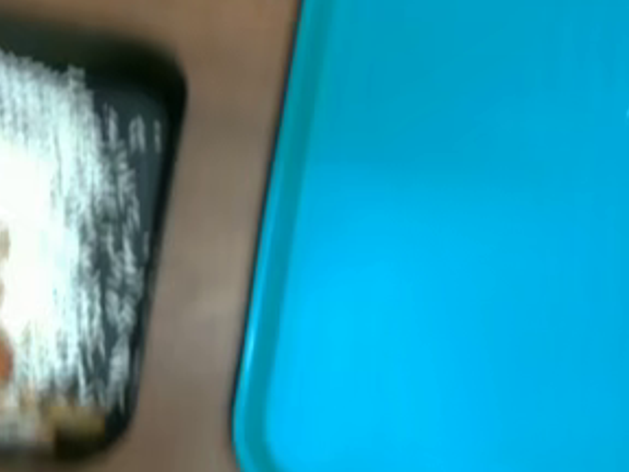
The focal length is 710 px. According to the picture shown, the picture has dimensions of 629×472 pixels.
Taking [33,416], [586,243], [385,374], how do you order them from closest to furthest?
[33,416]
[385,374]
[586,243]

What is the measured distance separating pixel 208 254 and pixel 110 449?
0.323 feet

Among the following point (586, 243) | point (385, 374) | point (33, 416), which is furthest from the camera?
point (586, 243)

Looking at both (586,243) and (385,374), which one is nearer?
(385,374)

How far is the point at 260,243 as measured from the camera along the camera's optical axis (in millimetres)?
344

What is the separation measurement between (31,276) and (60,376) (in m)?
0.047

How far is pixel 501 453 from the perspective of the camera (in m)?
0.345

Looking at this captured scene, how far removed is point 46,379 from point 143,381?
41 mm

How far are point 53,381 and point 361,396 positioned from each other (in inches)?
5.51

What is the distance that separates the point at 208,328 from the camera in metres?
0.339

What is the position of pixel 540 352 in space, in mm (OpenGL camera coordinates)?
(119, -61, -360)

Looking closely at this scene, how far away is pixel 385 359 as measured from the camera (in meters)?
0.348

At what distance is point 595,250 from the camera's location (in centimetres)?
37.6

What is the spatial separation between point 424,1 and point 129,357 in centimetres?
24.2

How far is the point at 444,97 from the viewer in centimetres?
38.3

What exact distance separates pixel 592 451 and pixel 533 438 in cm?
3.4

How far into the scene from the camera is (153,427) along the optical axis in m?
0.325

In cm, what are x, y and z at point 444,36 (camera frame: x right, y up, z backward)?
(7.2, 10.9, -39.0)

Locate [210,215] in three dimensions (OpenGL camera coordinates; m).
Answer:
(-0.049, 0.010, -0.352)

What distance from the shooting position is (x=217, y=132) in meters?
0.362

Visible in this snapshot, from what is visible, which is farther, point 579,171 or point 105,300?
point 579,171

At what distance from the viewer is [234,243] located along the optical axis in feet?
1.149

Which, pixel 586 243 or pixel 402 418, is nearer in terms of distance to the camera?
pixel 402 418
